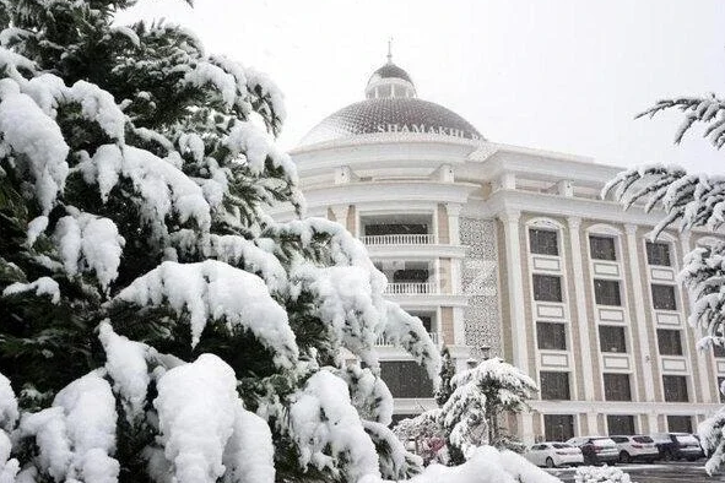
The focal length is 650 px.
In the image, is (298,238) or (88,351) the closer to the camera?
(88,351)

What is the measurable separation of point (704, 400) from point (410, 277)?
57.4ft

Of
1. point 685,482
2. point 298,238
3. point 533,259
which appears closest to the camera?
point 298,238

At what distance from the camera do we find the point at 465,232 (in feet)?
116

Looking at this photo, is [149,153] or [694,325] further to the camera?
[694,325]

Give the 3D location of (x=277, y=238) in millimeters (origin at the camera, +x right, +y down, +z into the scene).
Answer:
(-492, -18, 3762)

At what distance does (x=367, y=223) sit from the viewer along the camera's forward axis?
34882 mm

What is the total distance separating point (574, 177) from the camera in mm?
36694

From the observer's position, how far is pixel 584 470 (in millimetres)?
13993

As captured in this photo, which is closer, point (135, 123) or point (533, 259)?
point (135, 123)

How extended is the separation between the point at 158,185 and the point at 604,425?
1345 inches

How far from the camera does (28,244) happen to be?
2541mm

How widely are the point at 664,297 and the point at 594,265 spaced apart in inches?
192

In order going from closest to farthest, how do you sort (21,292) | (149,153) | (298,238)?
1. (21,292)
2. (149,153)
3. (298,238)

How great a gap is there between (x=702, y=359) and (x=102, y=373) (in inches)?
1557

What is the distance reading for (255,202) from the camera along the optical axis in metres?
4.05

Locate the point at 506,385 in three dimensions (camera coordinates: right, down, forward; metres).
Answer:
(3.58, 3.59, 16.28)

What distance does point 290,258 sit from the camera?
384 cm

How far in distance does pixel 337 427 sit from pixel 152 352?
828mm

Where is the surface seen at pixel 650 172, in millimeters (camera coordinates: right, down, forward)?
(3233, -778, 7347)

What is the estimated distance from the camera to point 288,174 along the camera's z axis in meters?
3.58

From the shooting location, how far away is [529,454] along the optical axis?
26.6m

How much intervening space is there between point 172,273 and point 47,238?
55 cm
